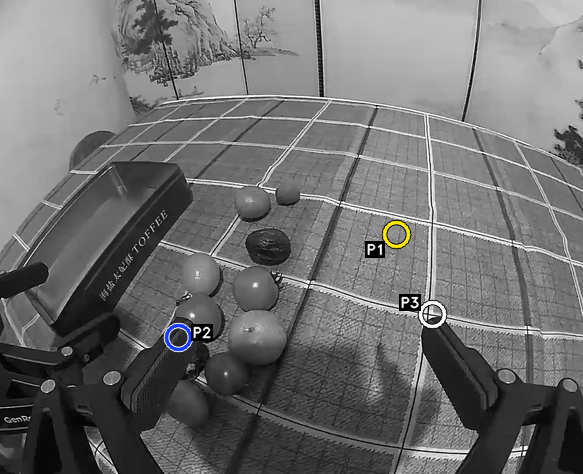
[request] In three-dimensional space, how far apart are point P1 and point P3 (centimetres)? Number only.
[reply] 9.2
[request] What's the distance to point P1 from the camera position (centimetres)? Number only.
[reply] 25.4
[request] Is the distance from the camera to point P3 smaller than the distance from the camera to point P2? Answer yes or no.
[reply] no
